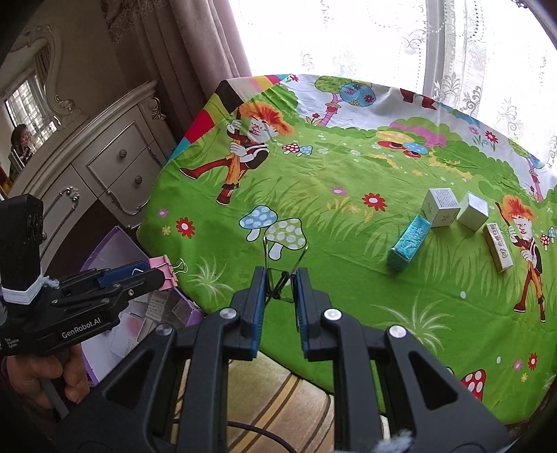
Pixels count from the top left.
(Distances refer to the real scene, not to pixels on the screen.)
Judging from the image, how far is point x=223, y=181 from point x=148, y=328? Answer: 30.7 centimetres
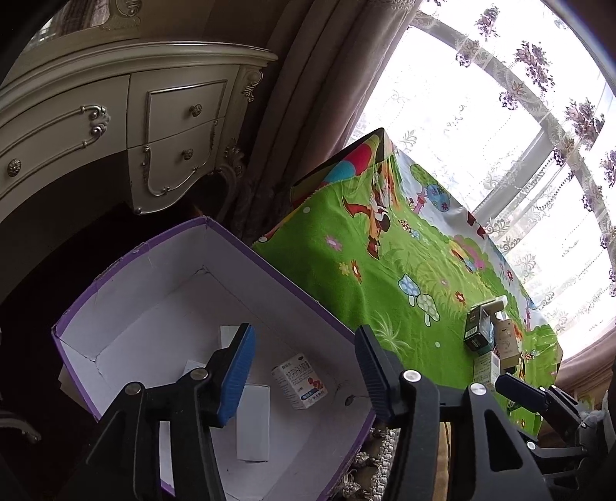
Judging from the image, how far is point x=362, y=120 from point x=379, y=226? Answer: 50.5 centimetres
